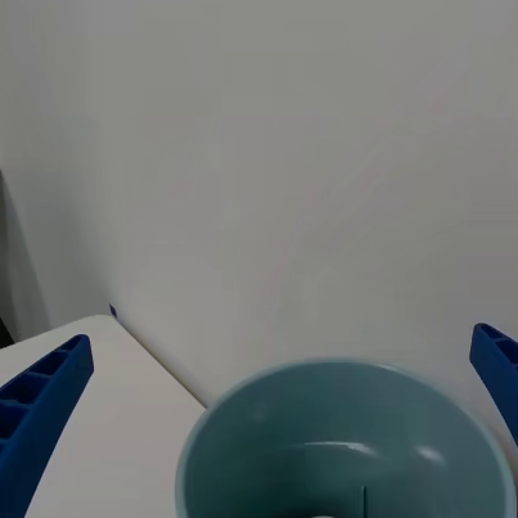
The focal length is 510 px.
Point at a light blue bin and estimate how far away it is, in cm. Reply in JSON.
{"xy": [346, 455], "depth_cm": 34.2}
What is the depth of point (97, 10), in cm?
60.6
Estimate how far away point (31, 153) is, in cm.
105.3
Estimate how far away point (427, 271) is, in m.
0.311
